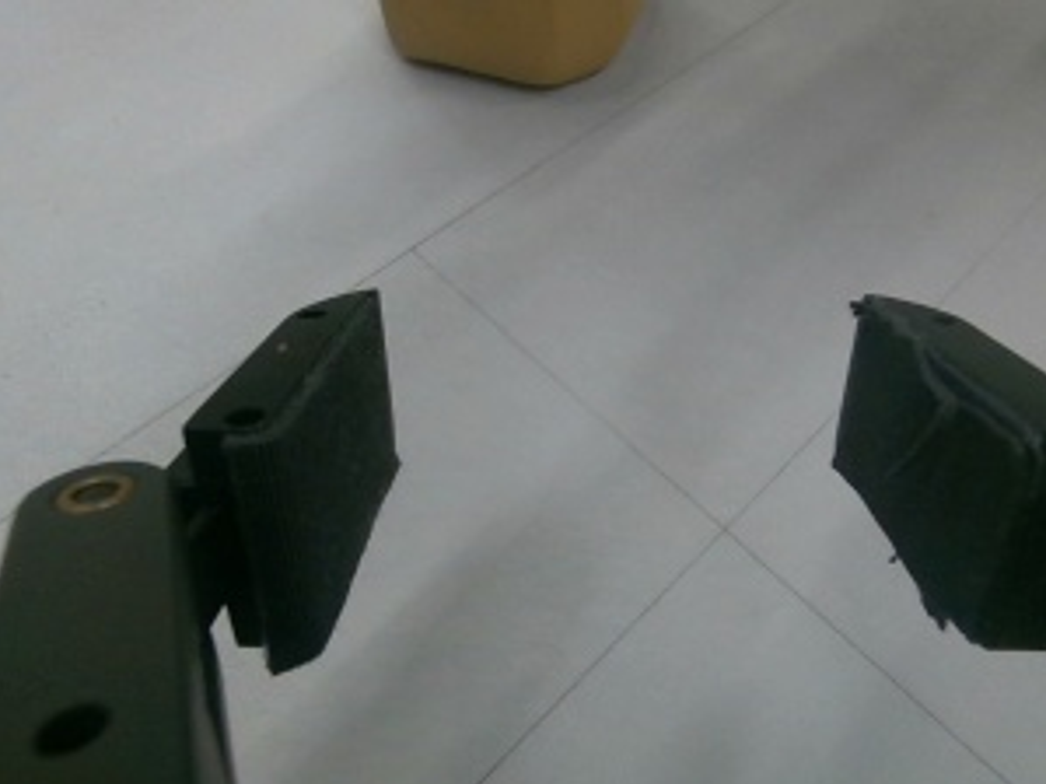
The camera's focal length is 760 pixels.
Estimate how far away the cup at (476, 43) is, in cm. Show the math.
Real span ~ 6.0 cm
Endpoints: (393, 43), (624, 43)
Apparent span = 624 - 393 = 231 px
Depth = focal length * real span / apparent span = 760 * 6.0 / 231 = 19.7 cm
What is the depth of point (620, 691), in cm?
12.8
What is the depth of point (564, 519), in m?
0.143
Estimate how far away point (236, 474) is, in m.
0.075
